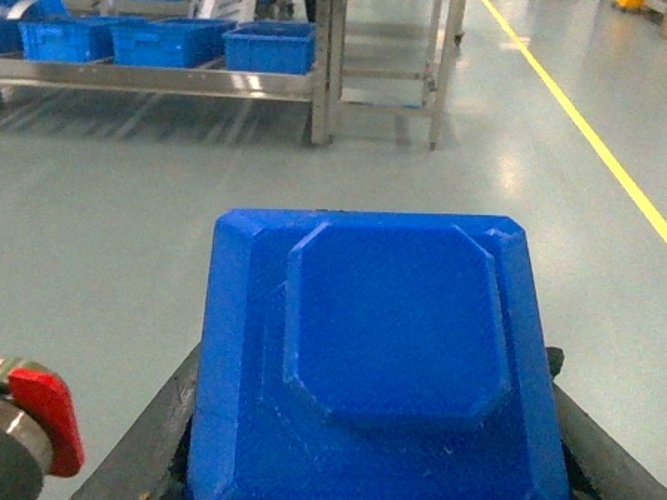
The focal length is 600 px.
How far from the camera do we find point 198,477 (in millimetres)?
69

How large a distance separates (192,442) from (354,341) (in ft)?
0.078

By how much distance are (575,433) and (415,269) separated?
2.8 cm

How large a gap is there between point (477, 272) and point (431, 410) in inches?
0.73

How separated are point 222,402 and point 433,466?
0.024 m

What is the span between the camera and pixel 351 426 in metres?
0.066

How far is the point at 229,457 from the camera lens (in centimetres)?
6.5

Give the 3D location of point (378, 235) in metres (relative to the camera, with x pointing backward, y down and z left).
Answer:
(-0.074, -0.002, -0.005)

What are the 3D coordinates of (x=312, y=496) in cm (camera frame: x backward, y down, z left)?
(-6.3, 2.6, 0.2)

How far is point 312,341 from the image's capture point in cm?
6.7

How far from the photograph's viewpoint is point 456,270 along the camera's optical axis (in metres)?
0.074

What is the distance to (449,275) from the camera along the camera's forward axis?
0.073 metres

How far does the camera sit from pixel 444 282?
0.238 ft

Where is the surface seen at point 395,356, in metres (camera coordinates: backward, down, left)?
(-0.067, 0.012, -0.007)

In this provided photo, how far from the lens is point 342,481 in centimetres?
6.4

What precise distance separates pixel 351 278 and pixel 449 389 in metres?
0.016

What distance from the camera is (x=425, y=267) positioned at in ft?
0.240
